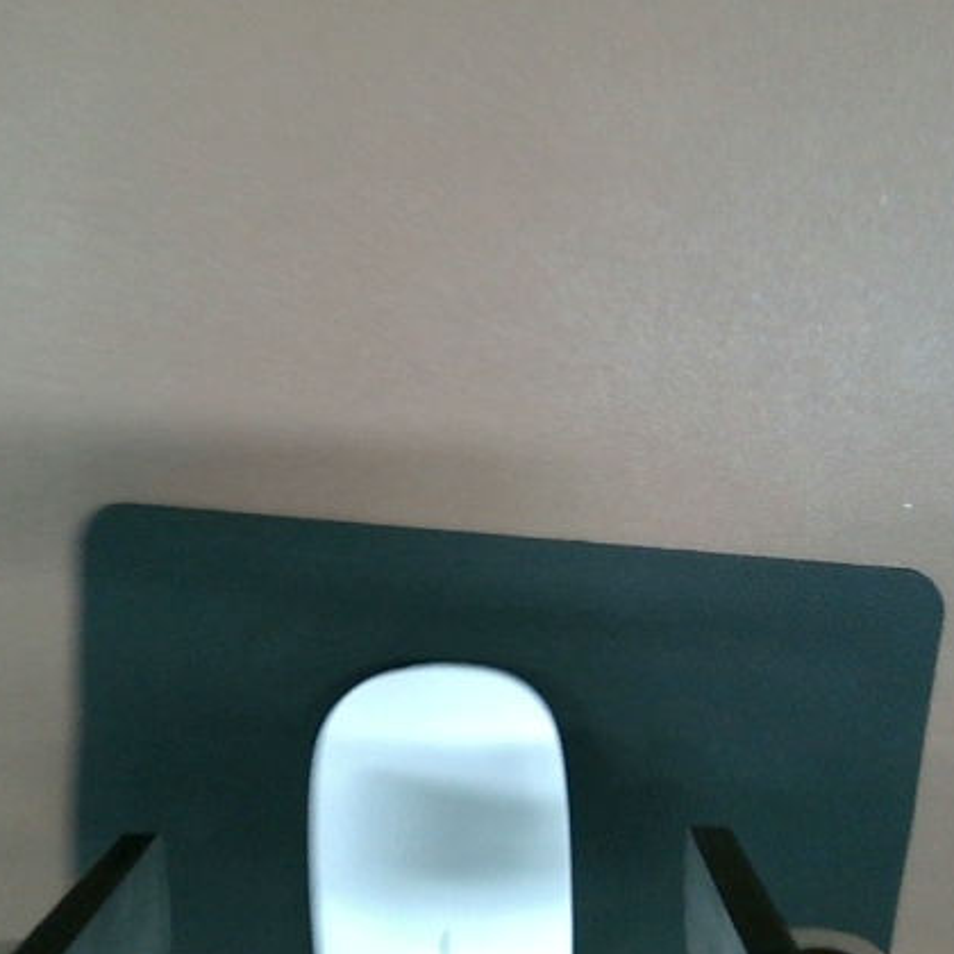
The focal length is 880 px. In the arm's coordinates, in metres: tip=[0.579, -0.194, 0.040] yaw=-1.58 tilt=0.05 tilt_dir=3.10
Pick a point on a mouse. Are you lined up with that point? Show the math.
Mouse: pixel (437, 789)
Going straight down, the gripper lands at: (441, 764)
Gap right in the picture ≈ -0.001 m
Gap up in the picture ≈ -0.006 m
Picture right, in the arm's axes = (cos(yaw), sin(yaw)) = (cos(-1.58), sin(-1.58)) = (-0.009, -1.000)
Picture up, in the arm's axes = (-sin(yaw), cos(yaw)) = (1.000, -0.009)
Move = gap right × picture right + gap up × picture up = -0.001 × (-0.009, -1.000) + (-0.006) × (1.000, -0.009) = (-0.006, 0.001) m
Goal = tip + move = (0.579, -0.194) + (-0.006, 0.001) = (0.573, -0.193) m
Distance to move = √((-0.006)² + 0.001²) = 0.006 m
Lined up (within 0.02 m)? 0.006 < 0.02, so yes
